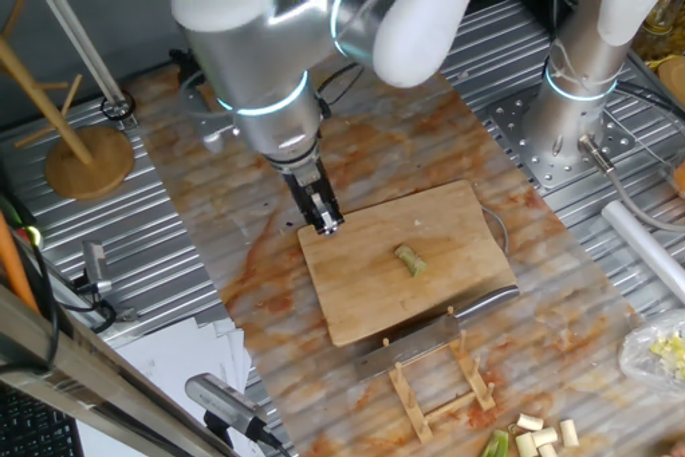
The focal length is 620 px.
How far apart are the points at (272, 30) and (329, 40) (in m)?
0.060
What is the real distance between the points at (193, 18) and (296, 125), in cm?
16.7
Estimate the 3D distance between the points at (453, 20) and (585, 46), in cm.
46.0
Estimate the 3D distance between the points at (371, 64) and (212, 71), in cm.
15.7
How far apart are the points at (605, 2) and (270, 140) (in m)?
0.529
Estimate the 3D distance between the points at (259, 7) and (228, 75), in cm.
8.0
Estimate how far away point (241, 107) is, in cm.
64.1
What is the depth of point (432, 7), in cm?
56.6
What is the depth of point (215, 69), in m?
0.596
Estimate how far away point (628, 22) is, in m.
0.929
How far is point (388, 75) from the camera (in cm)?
59.3
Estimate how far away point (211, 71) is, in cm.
60.5
